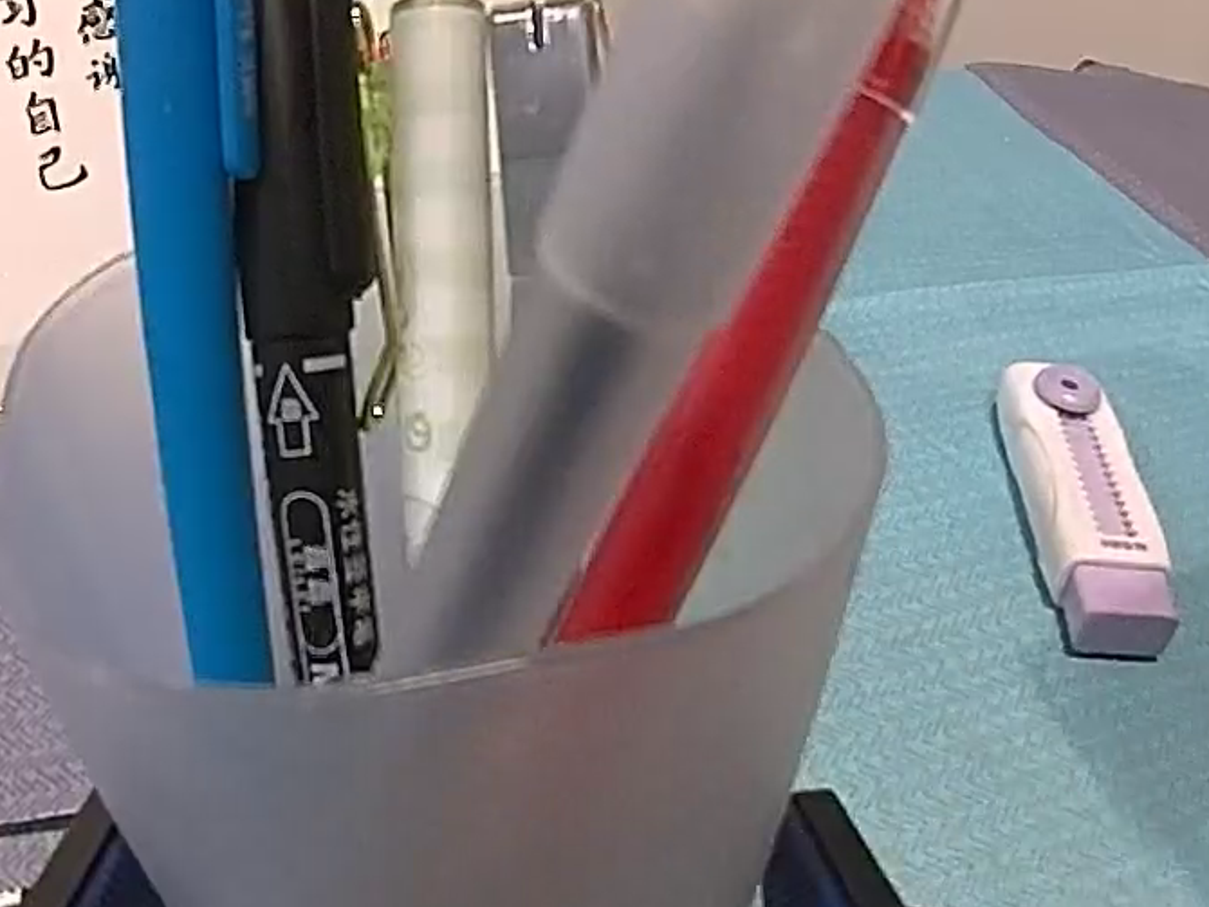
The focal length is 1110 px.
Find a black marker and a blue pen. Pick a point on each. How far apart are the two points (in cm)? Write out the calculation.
Black marker: at (305, 215), depth ≈ 9.8 cm
Blue pen: at (184, 94), depth ≈ 9.1 cm
Offset across the image ≈ 1.4 cm
Depth offset = 9.8 - 9.1 = 0.7 cm
Total distance = √(offset across the image² + depth offset²) = √(1.4² + 0.7²) = 1.6 cm
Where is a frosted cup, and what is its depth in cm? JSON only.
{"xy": [466, 898], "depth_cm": 8.0}
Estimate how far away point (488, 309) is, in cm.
10.5
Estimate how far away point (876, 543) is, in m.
0.204
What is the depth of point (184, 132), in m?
0.093
